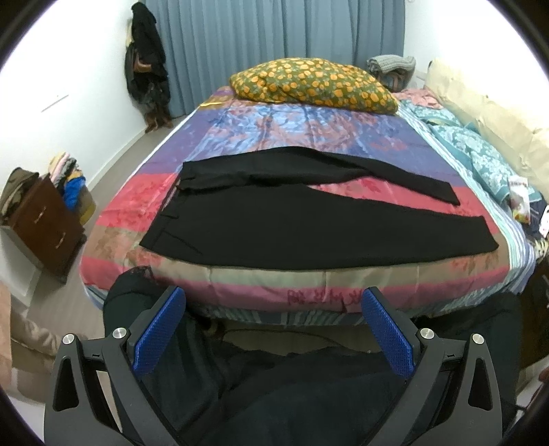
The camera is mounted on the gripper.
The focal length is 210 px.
The camera is separated from the black fabric pants @ (275, 220) by 42.3 cm.
Between pixel (142, 131) and pixel (299, 239), the one closer to the camera is pixel (299, 239).
The range from the camera to pixel (231, 187) is 50.0 cm.
Comparing pixel (211, 132) with pixel (351, 255), the object at greater depth is pixel (211, 132).
